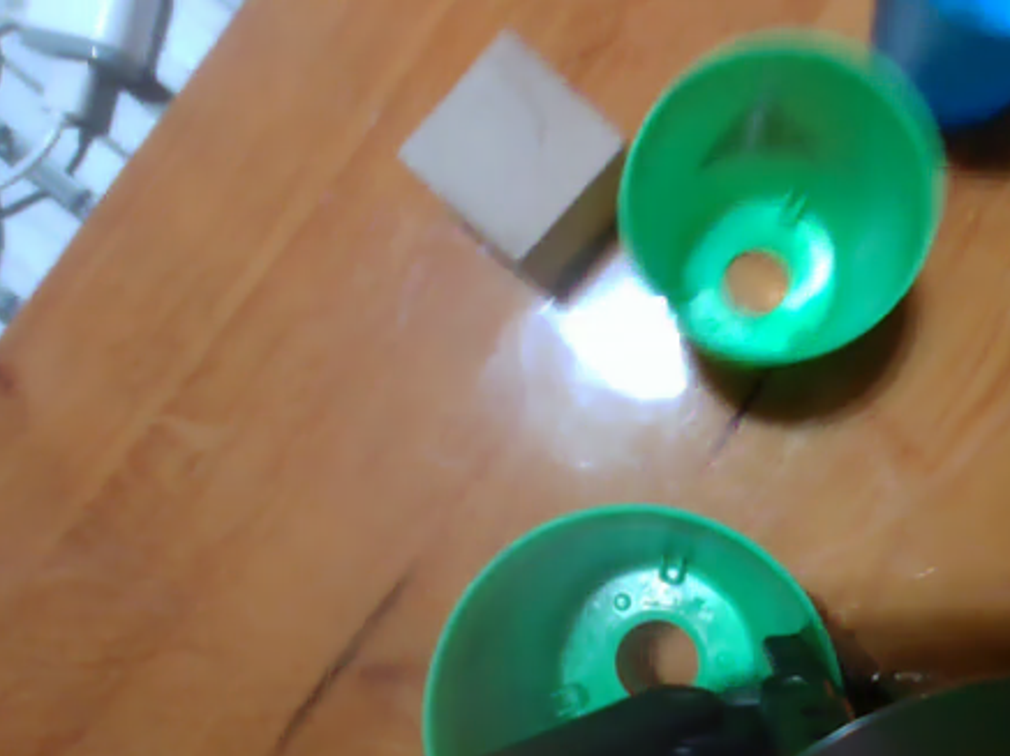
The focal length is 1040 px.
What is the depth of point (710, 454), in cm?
34.5
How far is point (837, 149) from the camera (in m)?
0.29
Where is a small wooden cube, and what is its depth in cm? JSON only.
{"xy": [514, 149], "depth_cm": 30.0}
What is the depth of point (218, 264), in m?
0.36
